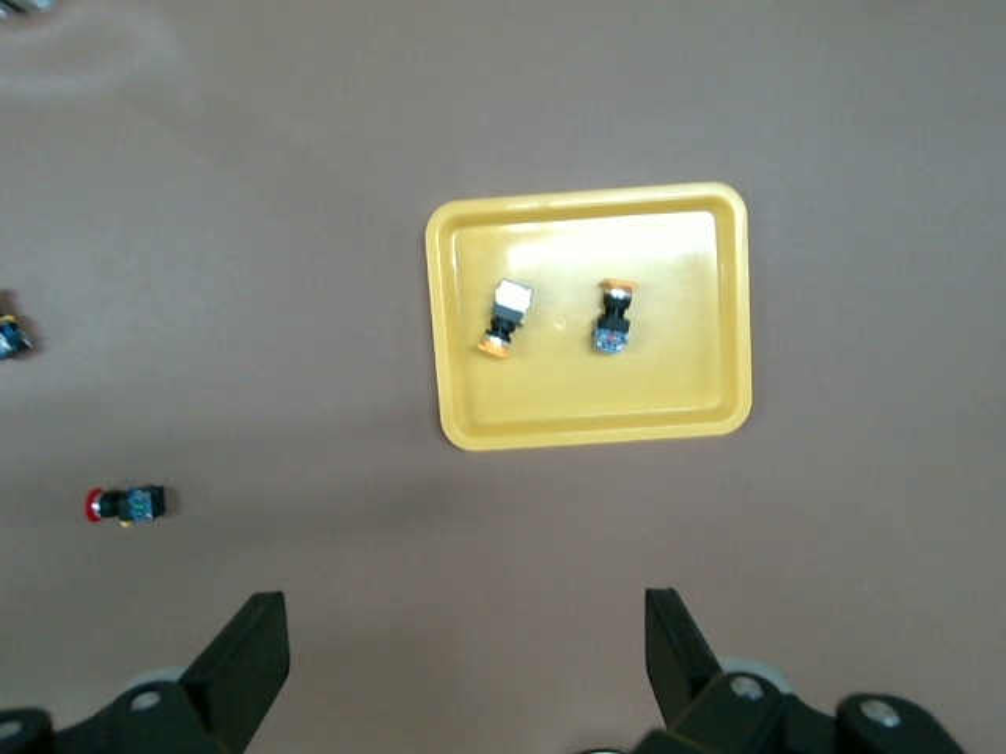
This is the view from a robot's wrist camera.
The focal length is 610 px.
[request] Find the true width of the yellow tray near <676, 239>. (in centimeters) Leave out the unit.
[reply] 33.4
[request] If I'm looking through this camera, how far away is the yellow tray near <676, 239> (centimeters)? Leave out the unit.
[reply] 65.4
